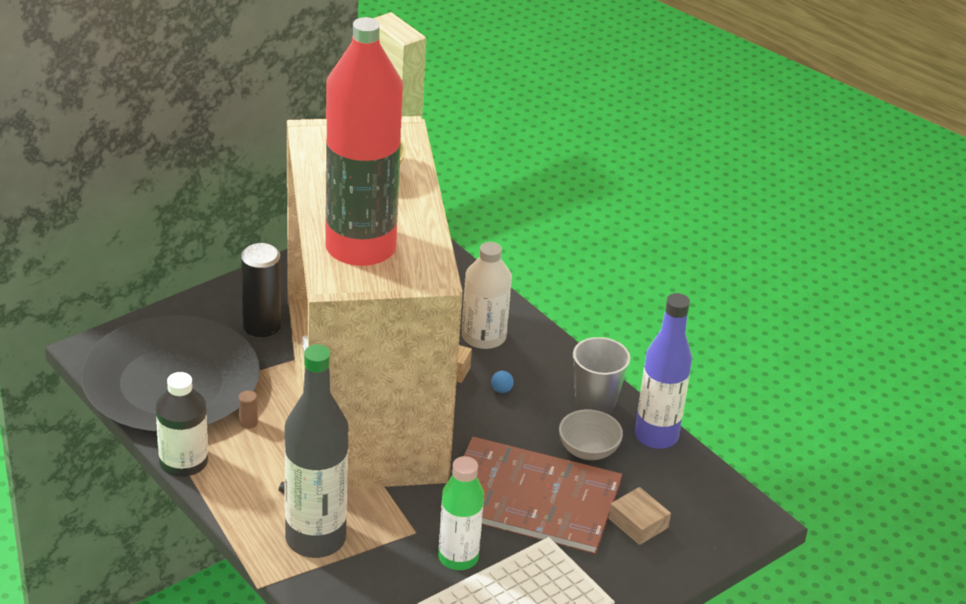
Tell me how far into the scene the ball at (502, 381) sits, measured from the camera.
a. 258 cm
b. 167 cm
a.
The bottle at (182, 427) nearer to the lens than point (444, 83)?
a. Yes
b. No
a.
Give me the depth of the can at (261, 290).
a. 184 cm
b. 260 cm
b.
